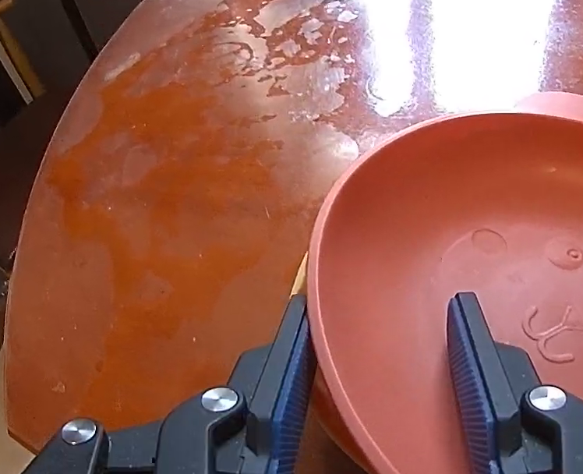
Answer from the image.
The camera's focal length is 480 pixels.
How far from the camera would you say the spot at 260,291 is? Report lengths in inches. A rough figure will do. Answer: roughly 7 in
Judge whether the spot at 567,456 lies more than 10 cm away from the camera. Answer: no
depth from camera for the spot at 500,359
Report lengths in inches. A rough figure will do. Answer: roughly 4 in
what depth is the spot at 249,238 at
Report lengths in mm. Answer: roughly 195 mm
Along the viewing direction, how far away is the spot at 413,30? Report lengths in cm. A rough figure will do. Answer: roughly 26 cm
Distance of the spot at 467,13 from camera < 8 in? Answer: no
